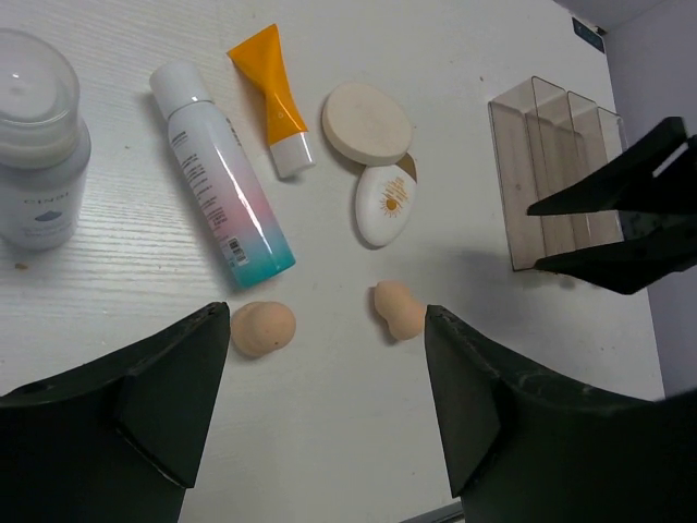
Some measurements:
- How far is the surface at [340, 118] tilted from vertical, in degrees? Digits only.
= 74
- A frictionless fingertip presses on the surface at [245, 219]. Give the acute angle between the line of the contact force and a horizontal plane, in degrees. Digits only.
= 79
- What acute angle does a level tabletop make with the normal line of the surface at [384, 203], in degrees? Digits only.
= 82
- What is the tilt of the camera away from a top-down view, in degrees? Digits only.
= 36
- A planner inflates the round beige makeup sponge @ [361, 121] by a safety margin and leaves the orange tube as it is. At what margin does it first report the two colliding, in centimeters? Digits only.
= 3.5
